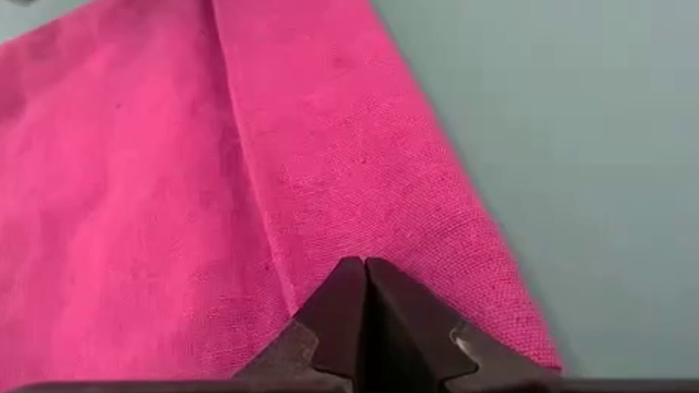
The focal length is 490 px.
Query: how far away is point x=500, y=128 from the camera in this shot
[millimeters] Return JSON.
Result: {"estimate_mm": 117}
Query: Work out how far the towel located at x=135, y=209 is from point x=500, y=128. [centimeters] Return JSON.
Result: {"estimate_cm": 10.7}
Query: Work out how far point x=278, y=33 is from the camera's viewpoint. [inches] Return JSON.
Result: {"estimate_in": 5.9}
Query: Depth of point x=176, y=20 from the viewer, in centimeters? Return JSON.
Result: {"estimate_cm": 17.4}
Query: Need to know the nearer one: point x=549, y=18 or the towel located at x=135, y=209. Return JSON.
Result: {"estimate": "point x=549, y=18"}
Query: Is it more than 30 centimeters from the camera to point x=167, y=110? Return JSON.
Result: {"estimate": false}
